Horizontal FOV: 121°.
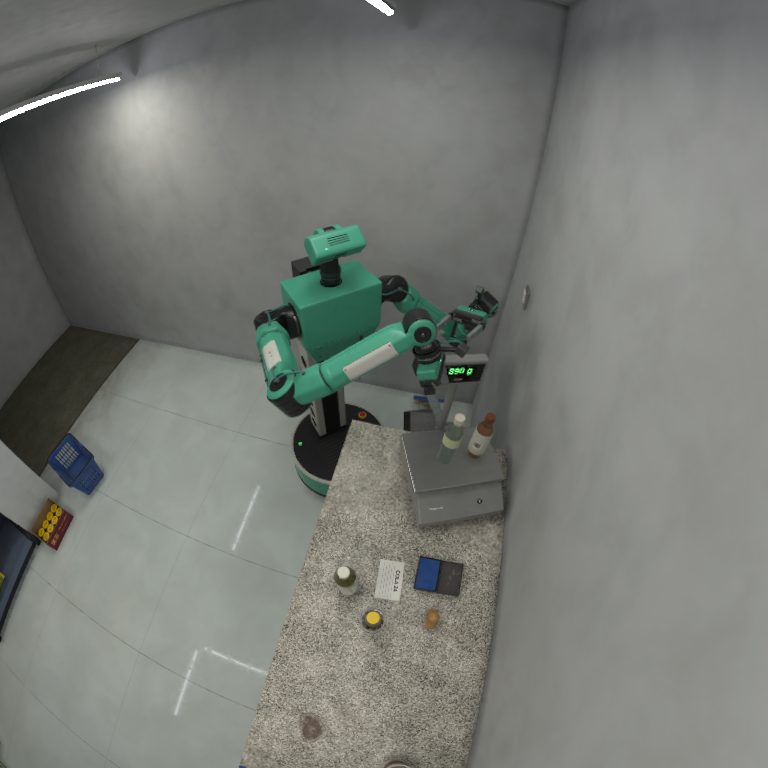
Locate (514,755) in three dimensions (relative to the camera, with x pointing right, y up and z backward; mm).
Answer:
(272, -773, -433)

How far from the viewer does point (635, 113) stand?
0.491 m

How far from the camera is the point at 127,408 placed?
8.067 feet

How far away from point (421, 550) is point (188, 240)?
231.7 cm

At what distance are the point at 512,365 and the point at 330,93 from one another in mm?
1536

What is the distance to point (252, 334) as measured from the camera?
2.625m

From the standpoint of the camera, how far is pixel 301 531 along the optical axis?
6.413 feet

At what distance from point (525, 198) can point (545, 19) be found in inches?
35.40

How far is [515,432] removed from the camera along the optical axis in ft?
4.207

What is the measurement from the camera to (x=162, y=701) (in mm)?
1150

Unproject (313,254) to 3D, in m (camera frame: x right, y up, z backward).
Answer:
(-0.216, 0.396, -1.048)

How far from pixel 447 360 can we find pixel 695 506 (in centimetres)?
79.9

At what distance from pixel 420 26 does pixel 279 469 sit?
2.536 meters

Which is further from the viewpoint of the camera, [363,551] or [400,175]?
[400,175]

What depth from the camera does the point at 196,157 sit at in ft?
5.341

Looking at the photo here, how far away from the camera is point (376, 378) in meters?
2.677

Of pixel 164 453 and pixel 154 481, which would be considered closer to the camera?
pixel 154 481

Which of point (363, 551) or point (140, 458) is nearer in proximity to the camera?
point (363, 551)

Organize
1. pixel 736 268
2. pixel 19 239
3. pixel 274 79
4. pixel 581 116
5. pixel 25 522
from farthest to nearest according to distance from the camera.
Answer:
pixel 19 239 → pixel 25 522 → pixel 274 79 → pixel 581 116 → pixel 736 268

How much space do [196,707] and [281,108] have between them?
3.099m

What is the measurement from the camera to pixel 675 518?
0.340 metres

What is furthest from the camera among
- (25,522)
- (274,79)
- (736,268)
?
(25,522)

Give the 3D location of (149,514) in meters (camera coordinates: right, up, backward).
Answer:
(-1.520, -0.846, -1.909)
